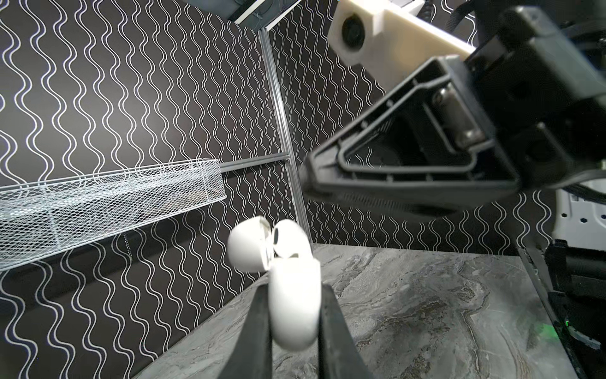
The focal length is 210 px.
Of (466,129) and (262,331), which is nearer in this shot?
(262,331)

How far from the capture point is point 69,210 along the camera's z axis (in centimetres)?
36.0

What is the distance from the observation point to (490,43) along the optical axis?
0.307 feet

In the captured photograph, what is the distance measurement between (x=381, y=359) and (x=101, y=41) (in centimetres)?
92.1

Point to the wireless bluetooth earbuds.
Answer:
(290, 242)

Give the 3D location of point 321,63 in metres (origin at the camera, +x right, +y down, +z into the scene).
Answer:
(0.093, -0.427, 0.845)

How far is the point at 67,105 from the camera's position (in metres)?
0.476

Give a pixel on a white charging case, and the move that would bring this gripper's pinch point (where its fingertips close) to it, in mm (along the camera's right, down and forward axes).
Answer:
(295, 315), offset (0, -8, -24)

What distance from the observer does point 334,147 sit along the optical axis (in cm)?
9.1

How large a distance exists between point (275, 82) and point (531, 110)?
101.4cm

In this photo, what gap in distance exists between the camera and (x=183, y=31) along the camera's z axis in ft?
2.336

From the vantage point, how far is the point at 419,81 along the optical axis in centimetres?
10.0

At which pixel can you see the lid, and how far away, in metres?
(246, 248), 0.083 metres

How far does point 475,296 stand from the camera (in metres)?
0.465

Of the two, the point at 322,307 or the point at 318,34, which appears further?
the point at 318,34

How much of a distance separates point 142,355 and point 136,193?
0.369m

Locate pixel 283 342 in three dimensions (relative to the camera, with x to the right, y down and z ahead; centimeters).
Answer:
(-0.5, 5.2, 7.2)

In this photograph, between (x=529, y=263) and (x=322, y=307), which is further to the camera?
(x=529, y=263)

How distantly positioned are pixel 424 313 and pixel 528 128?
1.672ft

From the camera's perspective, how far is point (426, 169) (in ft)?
0.280
